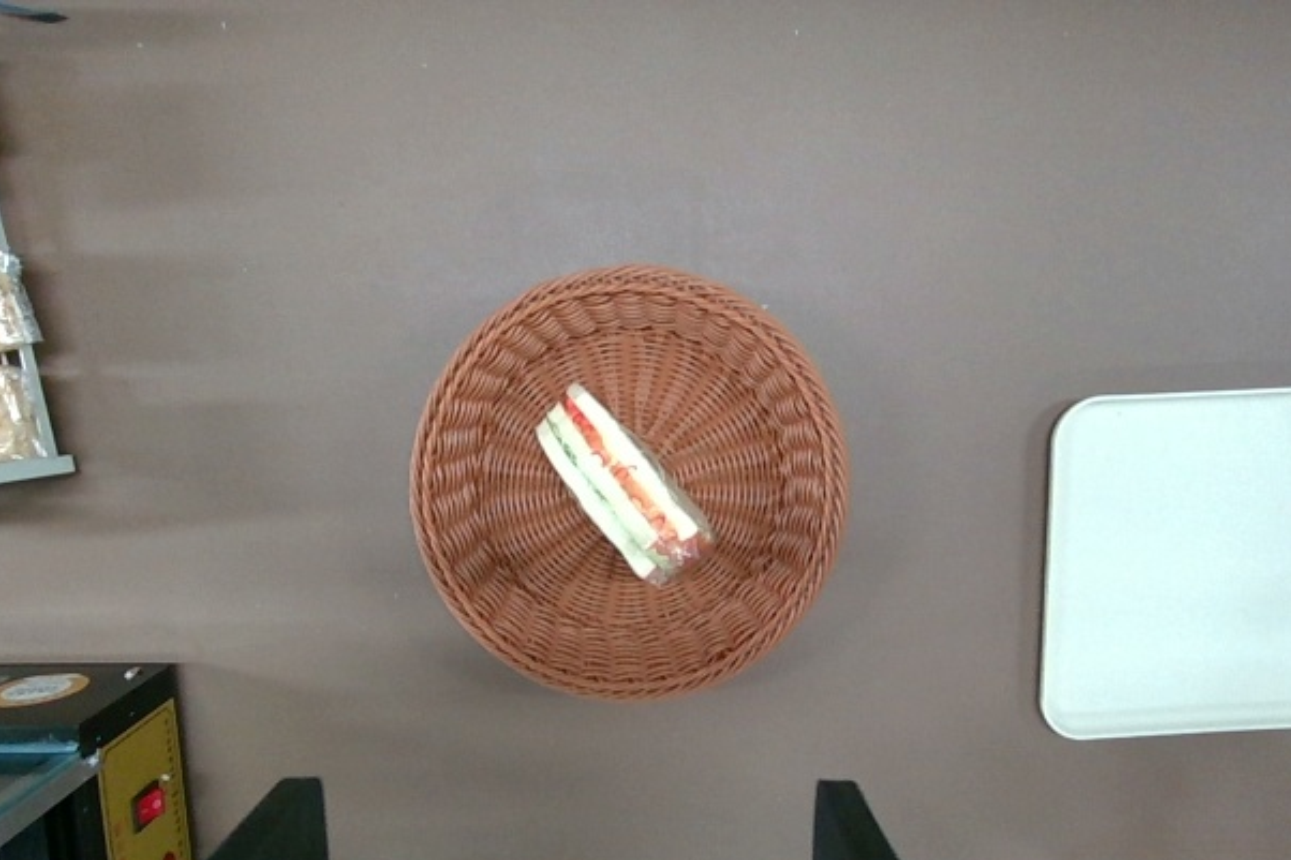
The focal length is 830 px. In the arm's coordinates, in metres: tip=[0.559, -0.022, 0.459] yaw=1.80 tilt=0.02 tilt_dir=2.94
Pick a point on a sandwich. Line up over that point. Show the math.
Sandwich: pixel (625, 481)
Going straight down, the gripper lands at: (610, 529)
Gap right in the image ~ 0.009 m
Gap up in the image ~ 0.028 m
Image right, in the arm's axes = (cos(yaw), sin(yaw)) = (cos(1.80), sin(1.80)) = (-0.227, 0.974)
Image up, in the arm's axes = (-sin(yaw), cos(yaw)) = (-0.974, -0.227)
Move = gap right * image right + gap up * image up = 0.009 * (-0.227, 0.974) + 0.028 * (-0.974, -0.227) = (-0.029, 0.002) m
Goal = tip + move = (0.559, -0.022) + (-0.029, 0.002) = (0.530, -0.020) m
Length of the move = sqrt((-0.029)**2 + 0.002**2) = 0.029 m
Lined up to begin with (within 0.02 m)? 0.029 >= 0.02, so no
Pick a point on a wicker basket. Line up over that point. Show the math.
Wicker basket: pixel (485, 547)
Going straight down, the gripper lands at: (610, 529)
Gap right in the image ~ -0.092 m
Gap up in the image ~ -0.026 m
Image right, in the arm's axes = (cos(yaw), sin(yaw)) = (cos(1.80), sin(1.80)) = (-0.227, 0.974)
Image up, in the arm's axes = (-sin(yaw), cos(yaw)) = (-0.974, -0.227)
Move = gap right * image right + gap up * image up = -0.092 * (-0.227, 0.974) + (-0.026) * (-0.974, -0.227) = (0.046, -0.084) m
Goal = tip + move = (0.559, -0.022) + (0.046, -0.084) = (0.605, -0.106) m
Length of the move = sqrt(0.046**2 + (-0.084)**2) = 0.096 m
Lined up to begin with (within 0.02 m)? 0.096 >= 0.02, so no
